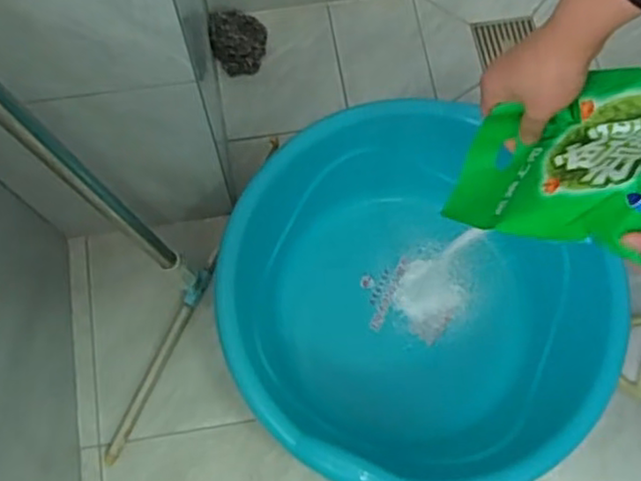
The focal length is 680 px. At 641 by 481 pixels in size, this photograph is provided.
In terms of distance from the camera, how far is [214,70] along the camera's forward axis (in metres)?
1.040

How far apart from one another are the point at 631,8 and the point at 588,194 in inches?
4.97

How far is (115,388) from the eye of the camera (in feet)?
2.912

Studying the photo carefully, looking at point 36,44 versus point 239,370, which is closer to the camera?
point 36,44

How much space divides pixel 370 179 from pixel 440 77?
0.256 metres

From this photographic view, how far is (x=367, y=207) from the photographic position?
37.76 inches

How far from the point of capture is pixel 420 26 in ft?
3.536

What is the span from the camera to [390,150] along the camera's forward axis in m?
0.876

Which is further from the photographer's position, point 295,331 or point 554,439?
point 295,331

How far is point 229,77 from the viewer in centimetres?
102.4

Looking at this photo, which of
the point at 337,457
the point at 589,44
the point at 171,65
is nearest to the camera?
the point at 589,44

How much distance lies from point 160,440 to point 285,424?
0.234 metres

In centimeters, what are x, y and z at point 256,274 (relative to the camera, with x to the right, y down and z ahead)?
(-7.9, 4.2, 82.9)

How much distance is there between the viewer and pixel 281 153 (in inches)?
31.84

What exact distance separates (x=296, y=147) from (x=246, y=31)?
293 millimetres

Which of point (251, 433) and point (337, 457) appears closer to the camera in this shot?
point (337, 457)

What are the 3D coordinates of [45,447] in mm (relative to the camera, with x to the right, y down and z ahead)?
(-338, 254, 837)

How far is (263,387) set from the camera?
2.486 ft

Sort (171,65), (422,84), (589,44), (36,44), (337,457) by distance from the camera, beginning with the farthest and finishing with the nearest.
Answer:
(422,84) > (337,457) > (171,65) > (36,44) > (589,44)

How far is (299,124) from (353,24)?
19.5cm

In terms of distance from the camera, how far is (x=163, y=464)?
0.870 meters

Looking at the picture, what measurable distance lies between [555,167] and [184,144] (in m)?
0.391

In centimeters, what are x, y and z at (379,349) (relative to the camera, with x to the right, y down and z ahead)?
(8.0, 14.7, 92.2)
